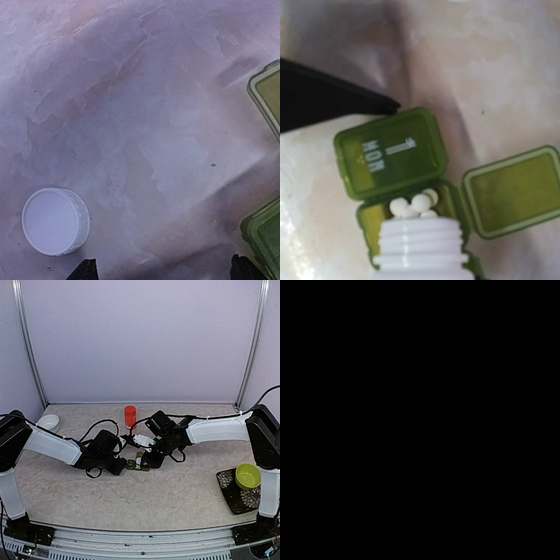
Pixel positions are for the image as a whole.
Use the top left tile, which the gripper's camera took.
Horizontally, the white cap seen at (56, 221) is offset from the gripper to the left.
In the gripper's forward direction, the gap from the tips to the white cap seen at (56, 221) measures 1.1 cm.
